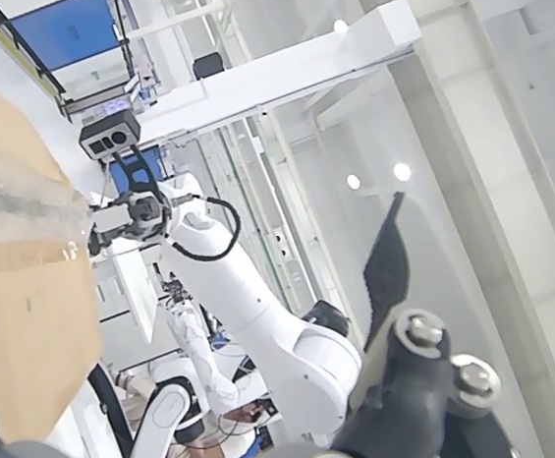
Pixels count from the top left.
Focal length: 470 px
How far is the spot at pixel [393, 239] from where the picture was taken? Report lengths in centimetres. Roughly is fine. About 11 centimetres.
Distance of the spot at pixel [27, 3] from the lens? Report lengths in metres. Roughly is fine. The depth is 3.16 metres.
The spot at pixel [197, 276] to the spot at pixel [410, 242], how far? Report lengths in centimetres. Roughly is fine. Estimated: 53 centimetres.
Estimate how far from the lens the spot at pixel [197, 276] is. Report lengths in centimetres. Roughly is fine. The camera is 61 centimetres from the spot at pixel [197, 276].
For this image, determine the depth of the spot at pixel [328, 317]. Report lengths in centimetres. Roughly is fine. Maybe 222 centimetres.
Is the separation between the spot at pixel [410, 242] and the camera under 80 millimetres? nope
